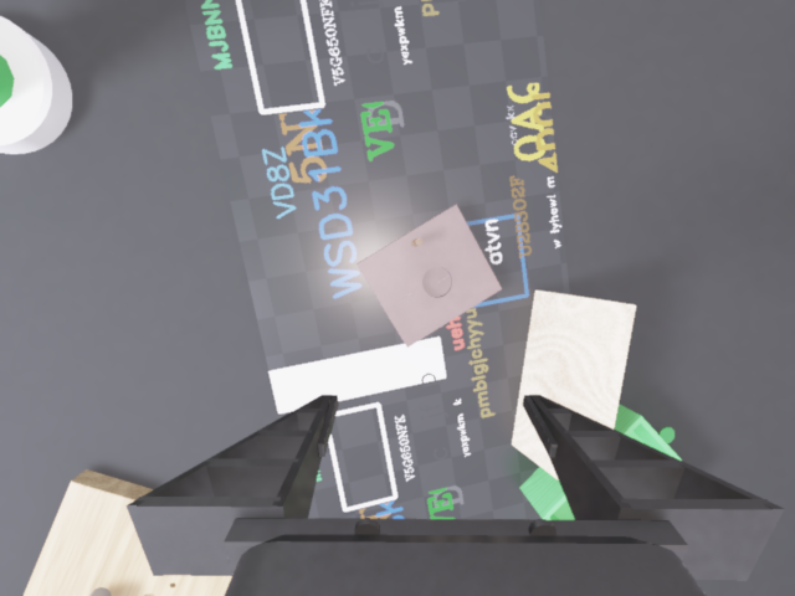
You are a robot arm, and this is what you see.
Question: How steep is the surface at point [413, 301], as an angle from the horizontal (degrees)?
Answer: 0

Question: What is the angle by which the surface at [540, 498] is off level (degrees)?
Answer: 90

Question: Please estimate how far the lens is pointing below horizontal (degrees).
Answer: 80

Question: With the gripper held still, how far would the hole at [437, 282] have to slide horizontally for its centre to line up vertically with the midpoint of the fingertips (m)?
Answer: 0.06

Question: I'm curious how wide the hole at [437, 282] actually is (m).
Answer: 0.03

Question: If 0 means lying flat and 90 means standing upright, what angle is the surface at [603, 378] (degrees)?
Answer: 75

